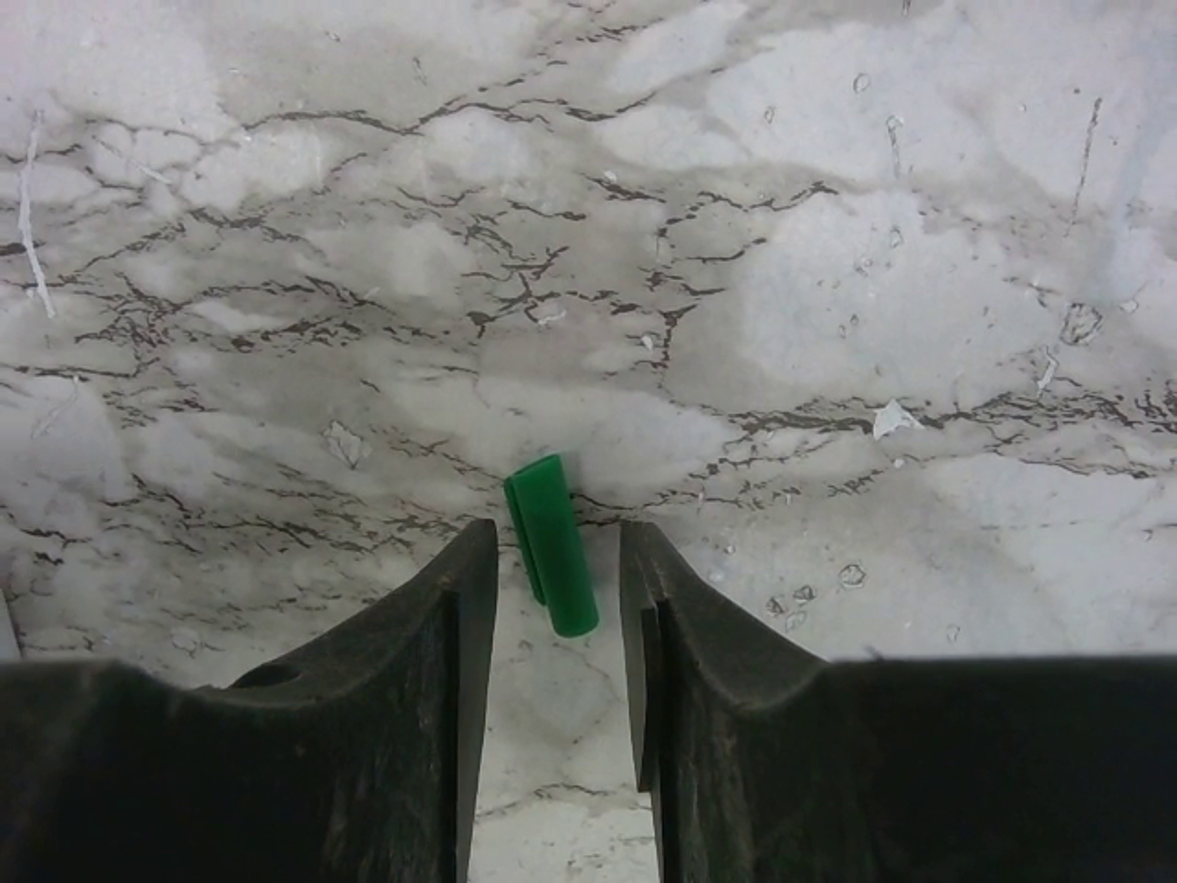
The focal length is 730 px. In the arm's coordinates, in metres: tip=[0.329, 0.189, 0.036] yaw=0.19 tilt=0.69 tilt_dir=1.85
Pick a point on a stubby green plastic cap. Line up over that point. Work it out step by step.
Stubby green plastic cap: pixel (537, 488)
Where the gripper would land: (563, 518)
Gap right in the image ≈ -0.006 m
Gap up in the image ≈ 0.007 m
Image right, in the arm's axes = (cos(yaw), sin(yaw)) = (cos(0.19), sin(0.19)) = (0.982, 0.189)
Image up, in the arm's axes = (-sin(yaw), cos(yaw)) = (-0.189, 0.982)
Move = gap right · image right + gap up · image up = -0.006 · (0.982, 0.189) + 0.007 · (-0.189, 0.982) = (-0.007, 0.006) m
New position = tip + move = (0.329, 0.189) + (-0.007, 0.006) = (0.322, 0.195) m
Length of the move = √((-0.007)² + 0.006²) = 0.009 m
Lined up before the move (within 0.02 m)? 0.009 < 0.02, so yes
